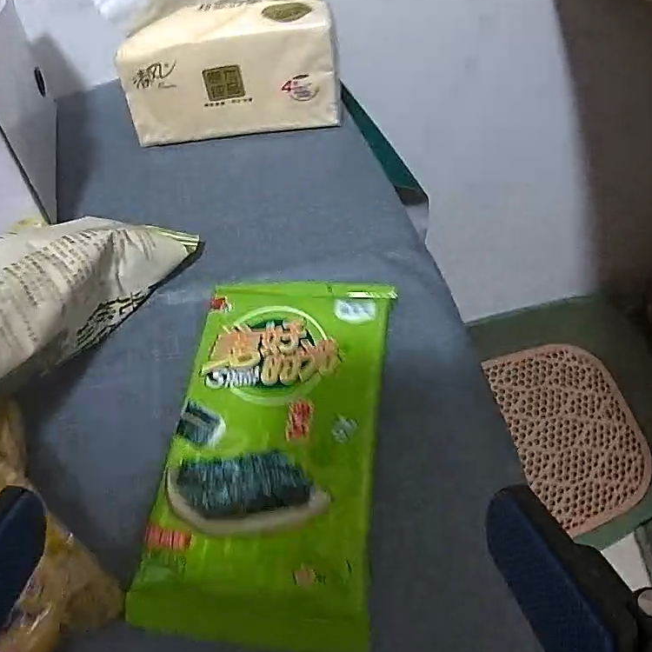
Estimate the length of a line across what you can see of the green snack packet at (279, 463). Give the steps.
Physical span ≈ 6.9 cm
Opposite edges: (168, 455), (372, 471)
Span in pixels = √((372 - 168)² + (471 - 455)²) = 205 px
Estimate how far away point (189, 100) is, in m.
0.309
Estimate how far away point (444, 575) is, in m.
0.156
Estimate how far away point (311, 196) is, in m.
0.283
